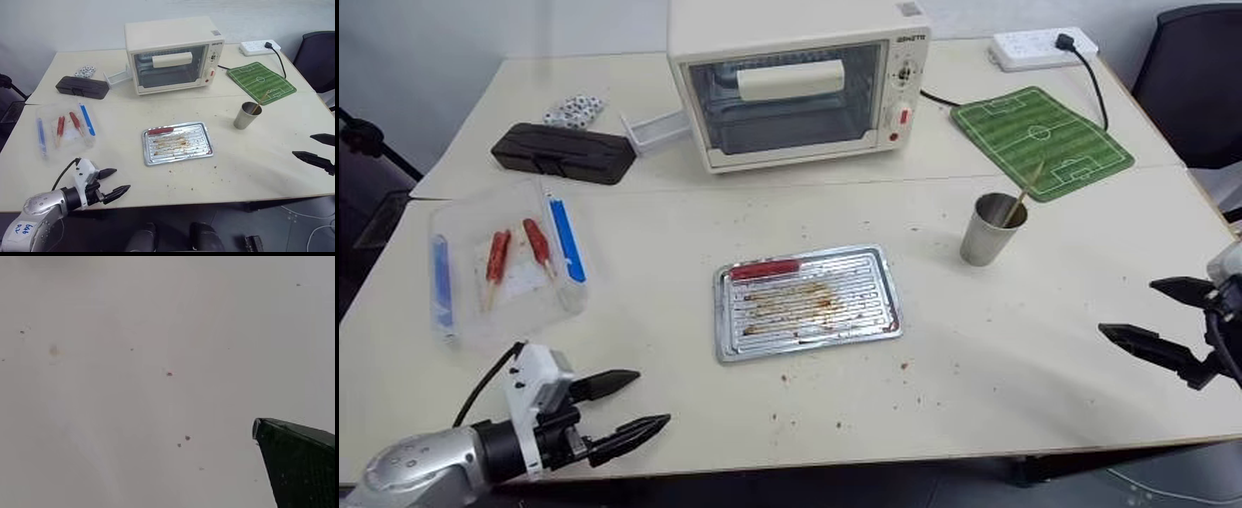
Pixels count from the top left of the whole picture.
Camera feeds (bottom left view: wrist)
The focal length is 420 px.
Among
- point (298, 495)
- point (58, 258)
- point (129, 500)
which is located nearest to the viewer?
point (298, 495)

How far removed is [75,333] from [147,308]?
0.153ft

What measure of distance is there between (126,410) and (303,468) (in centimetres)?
13.8

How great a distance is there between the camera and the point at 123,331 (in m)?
0.238

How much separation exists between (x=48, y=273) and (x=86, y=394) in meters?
0.079

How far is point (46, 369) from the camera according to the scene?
0.700 ft

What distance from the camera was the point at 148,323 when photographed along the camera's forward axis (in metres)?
0.245

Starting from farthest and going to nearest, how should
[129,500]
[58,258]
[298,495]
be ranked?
[58,258] → [129,500] → [298,495]

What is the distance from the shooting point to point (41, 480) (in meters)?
0.188

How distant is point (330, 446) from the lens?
80mm

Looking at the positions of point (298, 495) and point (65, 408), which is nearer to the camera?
point (298, 495)

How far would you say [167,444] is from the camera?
21.5 cm

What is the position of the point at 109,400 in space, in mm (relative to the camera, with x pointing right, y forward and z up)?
(-30, 216, -9)

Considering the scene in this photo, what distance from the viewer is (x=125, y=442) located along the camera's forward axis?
20.9cm

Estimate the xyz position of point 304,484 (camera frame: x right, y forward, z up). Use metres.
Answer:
(0.026, 0.086, -0.020)

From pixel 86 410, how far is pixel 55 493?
0.045 metres

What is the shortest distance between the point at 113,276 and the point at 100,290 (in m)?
0.014

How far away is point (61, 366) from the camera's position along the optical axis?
0.217m

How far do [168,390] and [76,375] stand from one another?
5.0cm

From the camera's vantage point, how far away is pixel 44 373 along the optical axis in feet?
0.695

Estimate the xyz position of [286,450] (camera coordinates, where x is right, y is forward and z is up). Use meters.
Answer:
(0.025, 0.094, -0.015)

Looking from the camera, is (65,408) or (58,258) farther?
(58,258)
